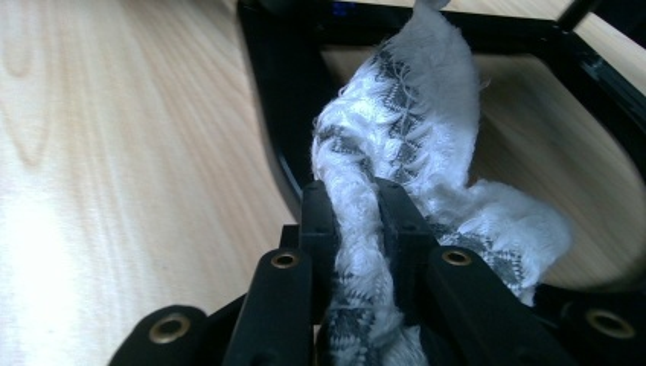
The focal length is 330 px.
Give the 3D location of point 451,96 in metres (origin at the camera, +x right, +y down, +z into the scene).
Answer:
(0.047, -0.031, 0.119)

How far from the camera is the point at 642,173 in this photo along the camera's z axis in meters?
0.20

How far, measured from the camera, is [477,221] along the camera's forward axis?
9.7 centimetres

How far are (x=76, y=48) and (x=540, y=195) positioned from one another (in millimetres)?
236

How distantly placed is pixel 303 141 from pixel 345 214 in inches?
2.18

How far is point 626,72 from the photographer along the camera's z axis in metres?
0.27

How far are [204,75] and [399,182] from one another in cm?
11.1

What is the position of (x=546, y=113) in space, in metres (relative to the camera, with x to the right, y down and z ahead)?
(0.145, -0.045, 0.213)

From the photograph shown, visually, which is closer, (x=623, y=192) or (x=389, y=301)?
(x=389, y=301)

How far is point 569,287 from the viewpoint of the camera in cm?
14.0

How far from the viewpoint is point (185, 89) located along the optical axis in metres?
0.15

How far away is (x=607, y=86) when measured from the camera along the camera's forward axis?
22.3 cm

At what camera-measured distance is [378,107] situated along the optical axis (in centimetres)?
11.8

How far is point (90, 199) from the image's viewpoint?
4.55 inches

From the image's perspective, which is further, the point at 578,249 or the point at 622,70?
the point at 622,70

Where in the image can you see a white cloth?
(404, 176)

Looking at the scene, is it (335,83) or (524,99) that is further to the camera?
(524,99)

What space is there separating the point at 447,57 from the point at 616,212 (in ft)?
0.44
